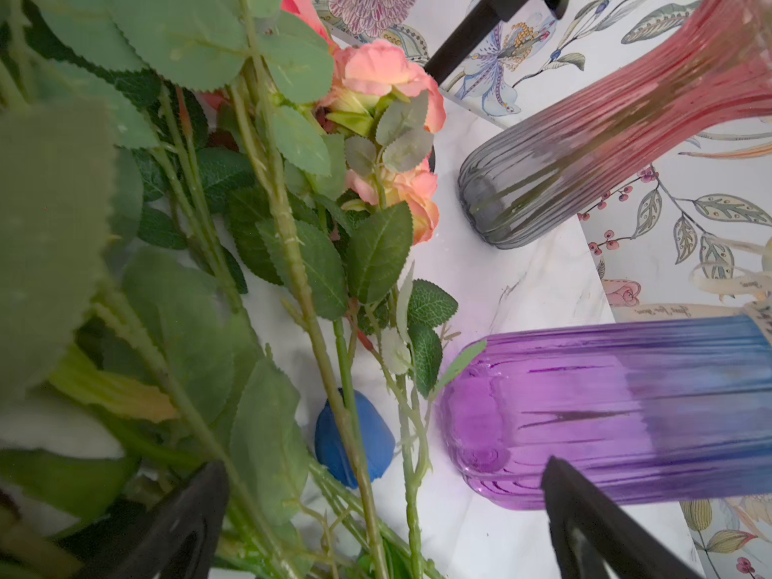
Prompt: What is the Euclidean distance from the gripper fingertips to the vase seen at <734, 67>?
Response: 28.3 cm

Prompt: Looking down the gripper's axis, how far ahead of the tips is the blue bloom seen at <379, 440>?
Response: 4.6 cm

Prompt: Sideways move to line up with the blue bloom seen at <379, 440>, please.
Response: left: 0.3 cm

